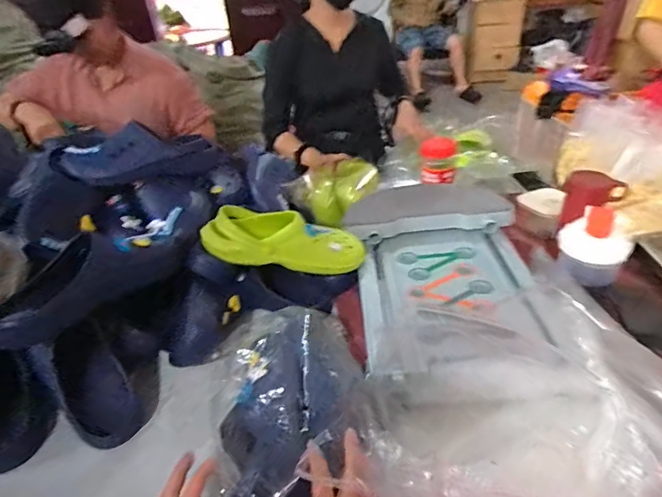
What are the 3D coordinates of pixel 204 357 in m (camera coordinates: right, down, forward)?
(-0.201, 0.173, 0.720)

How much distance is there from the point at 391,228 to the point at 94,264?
1.767 feet

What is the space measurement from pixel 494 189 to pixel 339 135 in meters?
0.578

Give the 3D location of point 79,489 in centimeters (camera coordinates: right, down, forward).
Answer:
(-33.6, 32.2, 60.8)

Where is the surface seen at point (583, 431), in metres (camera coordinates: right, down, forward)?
(0.302, 0.218, 0.542)

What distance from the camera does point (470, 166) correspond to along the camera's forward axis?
3.948 feet

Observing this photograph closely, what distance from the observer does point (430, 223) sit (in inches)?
36.78

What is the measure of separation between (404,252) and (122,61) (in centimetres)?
96.1

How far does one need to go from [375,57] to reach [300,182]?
63.9 cm

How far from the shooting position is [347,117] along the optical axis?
1543 millimetres

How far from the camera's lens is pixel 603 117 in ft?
3.753

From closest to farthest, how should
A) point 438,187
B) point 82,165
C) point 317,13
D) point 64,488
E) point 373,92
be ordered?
point 64,488
point 82,165
point 438,187
point 317,13
point 373,92

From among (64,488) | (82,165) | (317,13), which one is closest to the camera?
(64,488)

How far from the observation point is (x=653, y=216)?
39.88 inches

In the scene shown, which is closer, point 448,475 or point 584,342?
point 448,475

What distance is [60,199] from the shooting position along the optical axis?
816mm

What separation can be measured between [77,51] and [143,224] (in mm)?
613

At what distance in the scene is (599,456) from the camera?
0.528 m

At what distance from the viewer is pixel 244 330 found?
0.719 m

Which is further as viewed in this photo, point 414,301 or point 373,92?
point 373,92

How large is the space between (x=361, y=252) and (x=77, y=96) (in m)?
1.088

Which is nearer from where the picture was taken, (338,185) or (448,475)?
(448,475)

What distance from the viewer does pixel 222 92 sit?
250.7cm
